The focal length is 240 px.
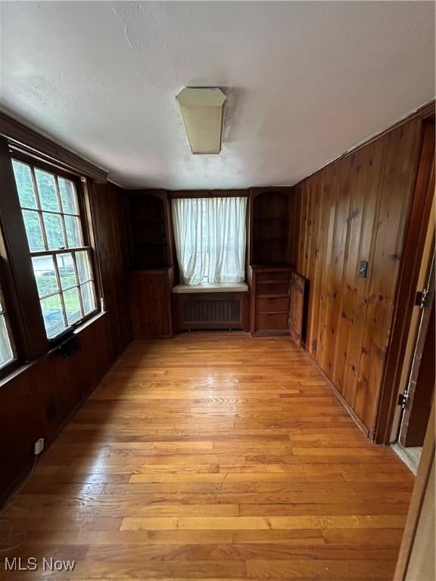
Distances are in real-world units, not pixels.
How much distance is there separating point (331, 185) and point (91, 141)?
2.11 m

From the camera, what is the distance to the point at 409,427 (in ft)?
5.41

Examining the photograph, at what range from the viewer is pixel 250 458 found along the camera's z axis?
1631 millimetres

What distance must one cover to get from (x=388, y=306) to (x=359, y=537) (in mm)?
1282

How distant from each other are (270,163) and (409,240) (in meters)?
1.44

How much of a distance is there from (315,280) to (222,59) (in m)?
2.27

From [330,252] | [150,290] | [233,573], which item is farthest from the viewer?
[150,290]

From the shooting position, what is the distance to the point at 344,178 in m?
2.07

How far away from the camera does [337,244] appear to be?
2189 millimetres

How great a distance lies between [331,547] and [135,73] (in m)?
2.37

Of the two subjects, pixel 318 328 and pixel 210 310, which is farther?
pixel 210 310

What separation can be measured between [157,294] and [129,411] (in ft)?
5.64

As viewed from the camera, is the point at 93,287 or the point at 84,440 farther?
the point at 93,287

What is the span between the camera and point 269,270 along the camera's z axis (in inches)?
133

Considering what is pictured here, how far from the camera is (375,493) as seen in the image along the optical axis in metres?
1.40

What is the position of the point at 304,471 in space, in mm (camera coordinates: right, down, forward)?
(566, 1183, 1535)

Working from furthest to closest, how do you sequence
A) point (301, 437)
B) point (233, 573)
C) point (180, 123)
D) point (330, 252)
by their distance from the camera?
point (330, 252)
point (301, 437)
point (180, 123)
point (233, 573)

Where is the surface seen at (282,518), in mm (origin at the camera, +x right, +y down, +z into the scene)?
(354, 1248, 1286)

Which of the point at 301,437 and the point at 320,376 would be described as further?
the point at 320,376

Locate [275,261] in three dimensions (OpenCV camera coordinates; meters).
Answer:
(0.93, -0.48, 3.85)

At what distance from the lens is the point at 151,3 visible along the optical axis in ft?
2.24

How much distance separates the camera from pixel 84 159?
6.88ft

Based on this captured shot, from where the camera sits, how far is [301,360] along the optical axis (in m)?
2.88
